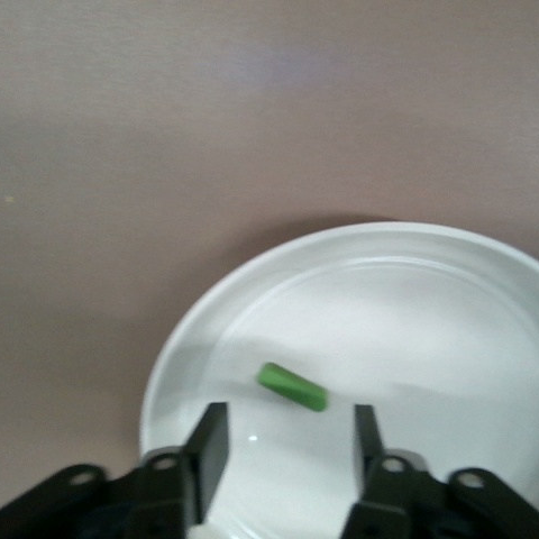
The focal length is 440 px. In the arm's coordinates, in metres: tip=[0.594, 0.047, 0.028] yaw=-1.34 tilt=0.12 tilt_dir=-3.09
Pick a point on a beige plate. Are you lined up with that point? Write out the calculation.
Beige plate: pixel (465, 326)
Spot straight below the gripper: (297, 392)
Gap right in the image ≈ 0.072 m
Gap up in the image ≈ 0.030 m
Image right, in the arm's axes = (cos(yaw), sin(yaw)) = (cos(-1.34), sin(-1.34)) = (0.229, -0.973)
Image up, in the arm's axes = (-sin(yaw), cos(yaw)) = (0.973, 0.229)
Move = gap right × image right + gap up × image up = 0.072 × (0.229, -0.973) + 0.030 × (0.973, 0.229) = (0.046, -0.063) m
Target = tip + move = (0.594, 0.047) + (0.046, -0.063) = (0.640, -0.016) m
Length of the move = √(0.046² + (-0.063)²) = 0.078 m
Lined up (within 0.02 m)? 0.078 ≥ 0.02, so no
